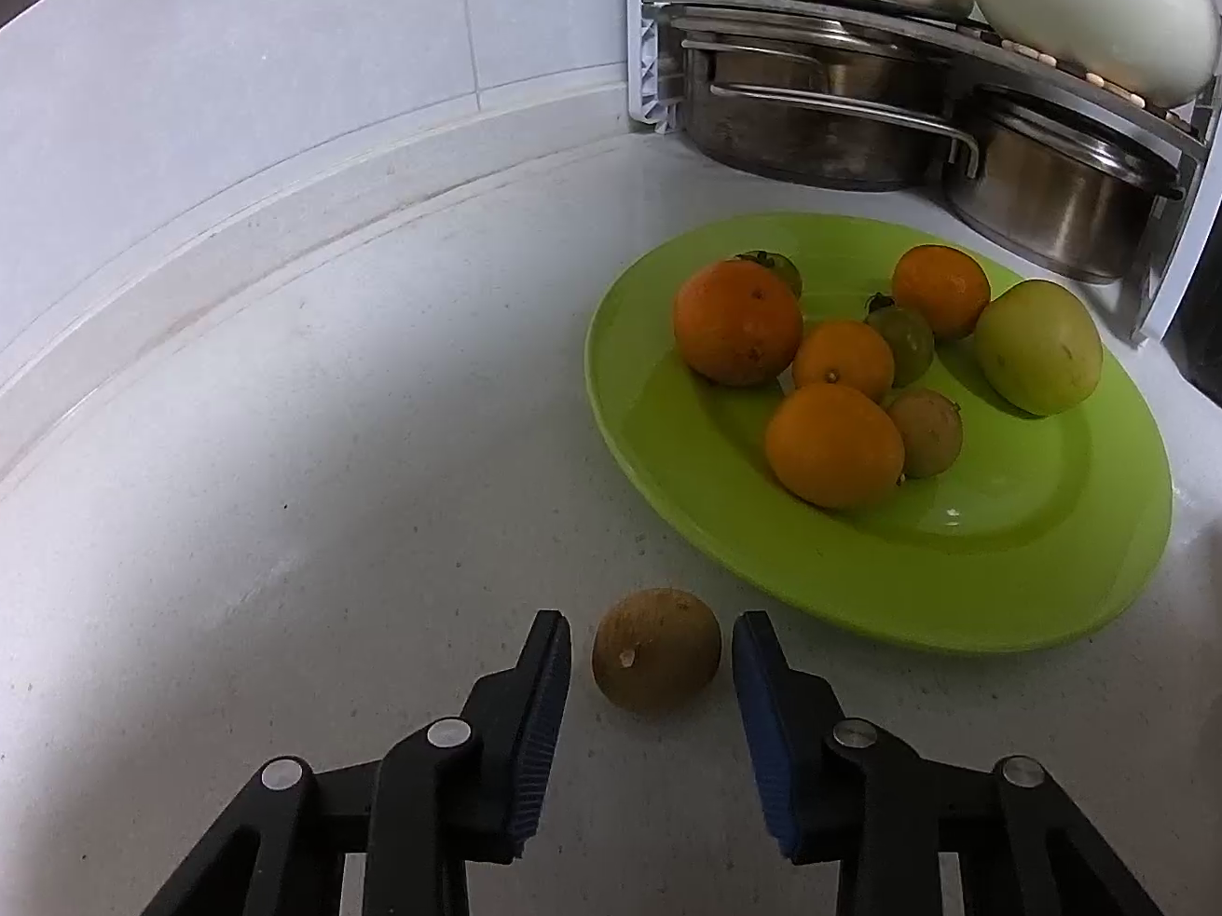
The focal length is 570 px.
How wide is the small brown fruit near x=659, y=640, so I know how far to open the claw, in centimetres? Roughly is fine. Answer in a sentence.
The real-world width of the small brown fruit near x=659, y=640 is close to 3 cm.
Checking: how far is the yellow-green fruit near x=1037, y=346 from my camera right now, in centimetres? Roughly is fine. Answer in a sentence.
In this image, the depth of the yellow-green fruit near x=1037, y=346 is roughly 16 cm.
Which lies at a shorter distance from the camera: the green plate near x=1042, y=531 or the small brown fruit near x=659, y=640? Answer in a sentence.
Of the green plate near x=1042, y=531 and the small brown fruit near x=659, y=640, the camera is closer to the small brown fruit.
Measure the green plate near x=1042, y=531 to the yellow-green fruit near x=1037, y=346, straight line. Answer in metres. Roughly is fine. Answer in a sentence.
The segment joining the green plate near x=1042, y=531 and the yellow-green fruit near x=1037, y=346 has a length of 0.06 m.
